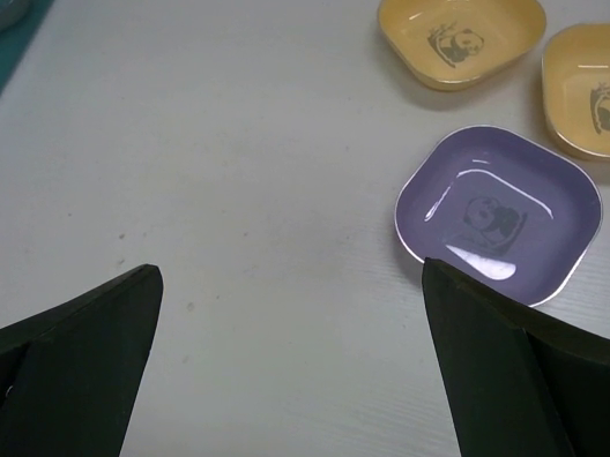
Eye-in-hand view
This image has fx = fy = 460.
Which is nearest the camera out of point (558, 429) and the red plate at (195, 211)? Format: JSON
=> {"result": null}
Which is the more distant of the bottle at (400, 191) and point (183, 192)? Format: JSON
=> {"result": null}
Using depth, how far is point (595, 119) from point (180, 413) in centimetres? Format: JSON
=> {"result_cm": 45.2}
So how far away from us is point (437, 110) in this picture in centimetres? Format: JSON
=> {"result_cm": 44.6}
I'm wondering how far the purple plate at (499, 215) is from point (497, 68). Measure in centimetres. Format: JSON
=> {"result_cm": 14.1}
